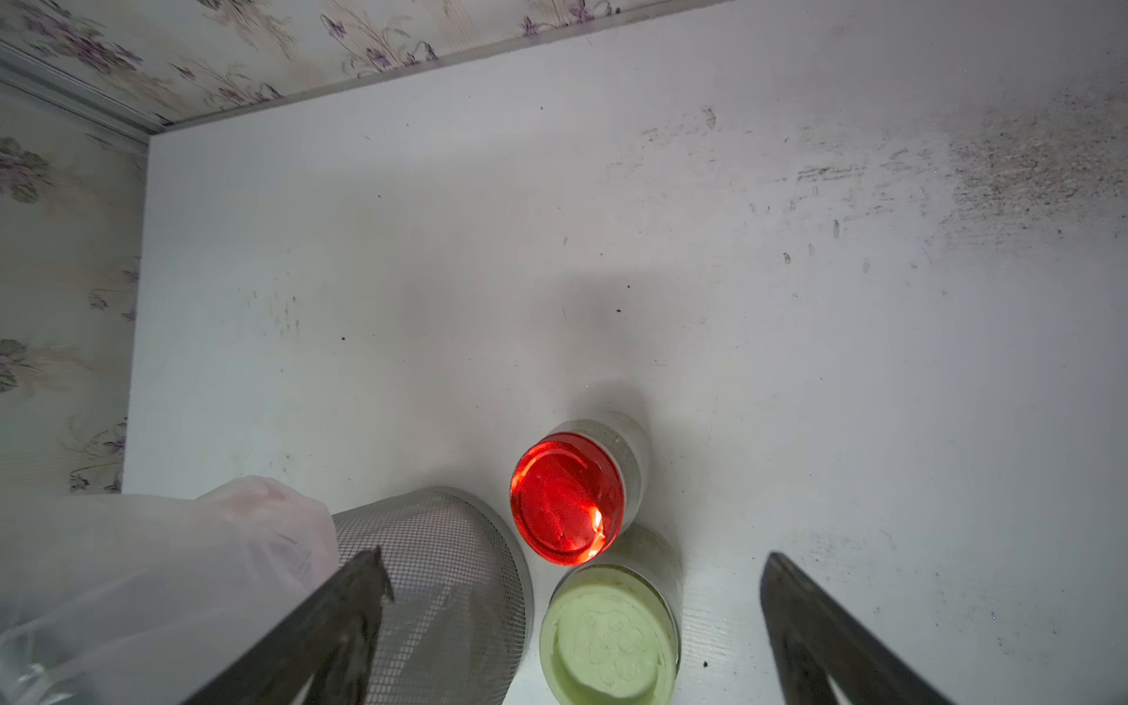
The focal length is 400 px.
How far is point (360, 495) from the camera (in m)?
0.42
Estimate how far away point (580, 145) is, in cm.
37.2
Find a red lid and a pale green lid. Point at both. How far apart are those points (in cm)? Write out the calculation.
Red lid: at (566, 488), depth ≈ 21.2 cm
Pale green lid: at (608, 637), depth ≈ 23.4 cm
Difference across the image ≈ 9.3 cm
Depth difference = 23.4 - 21.2 = 2.2 cm
Total distance = sqrt(difference across the image^2 + depth difference^2) = sqrt(9.3^2 + 2.2^2) = 9.6 cm
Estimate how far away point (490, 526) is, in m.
0.35
